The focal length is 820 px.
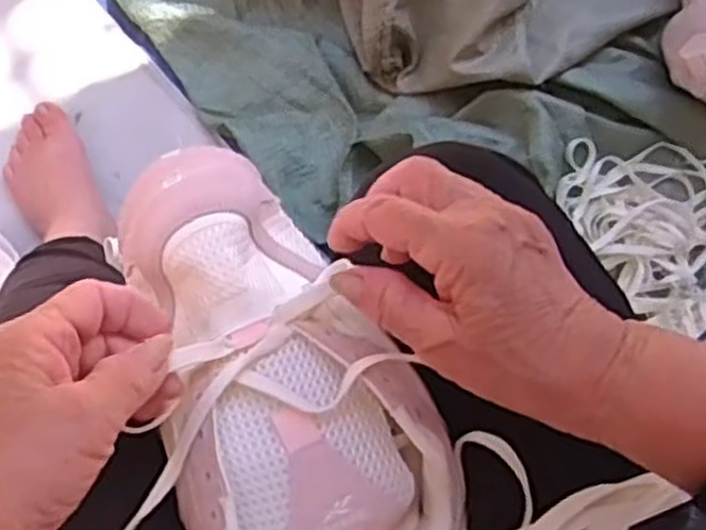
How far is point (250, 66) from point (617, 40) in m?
0.383

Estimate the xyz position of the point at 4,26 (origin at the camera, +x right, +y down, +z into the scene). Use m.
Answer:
(-0.372, -0.255, 0.827)

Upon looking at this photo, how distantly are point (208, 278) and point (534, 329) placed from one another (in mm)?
145

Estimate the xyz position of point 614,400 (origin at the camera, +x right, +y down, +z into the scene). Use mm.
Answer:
(89, 45, 299)

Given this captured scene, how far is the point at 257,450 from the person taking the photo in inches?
14.04

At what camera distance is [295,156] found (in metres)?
0.808

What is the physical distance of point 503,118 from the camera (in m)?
0.789

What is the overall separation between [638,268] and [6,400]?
643 millimetres

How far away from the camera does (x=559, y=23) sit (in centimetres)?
82.5

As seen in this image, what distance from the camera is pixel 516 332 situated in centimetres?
30.5

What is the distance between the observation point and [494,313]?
30.4 centimetres

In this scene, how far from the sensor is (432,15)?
773 mm

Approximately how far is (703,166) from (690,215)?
62mm

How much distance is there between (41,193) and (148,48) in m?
0.193

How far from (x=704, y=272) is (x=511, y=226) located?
1.839 feet

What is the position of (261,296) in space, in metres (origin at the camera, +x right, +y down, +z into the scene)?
(-0.043, 0.013, 0.376)

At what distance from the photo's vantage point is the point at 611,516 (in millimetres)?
365

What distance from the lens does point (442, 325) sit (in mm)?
315
